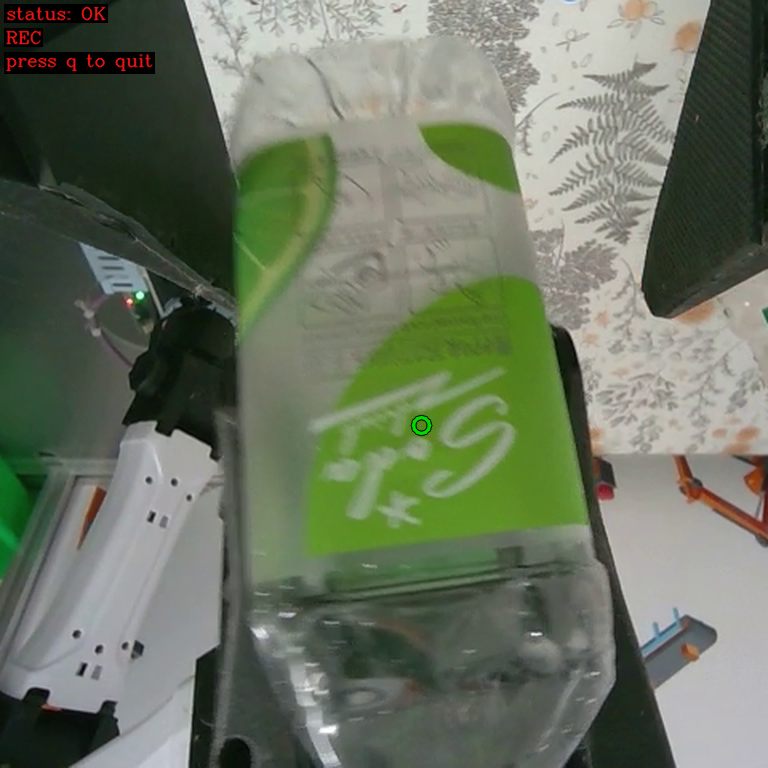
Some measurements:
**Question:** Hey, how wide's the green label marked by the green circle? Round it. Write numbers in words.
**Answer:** four centimetres

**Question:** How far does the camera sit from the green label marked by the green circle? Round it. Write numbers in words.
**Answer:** eight centimetres

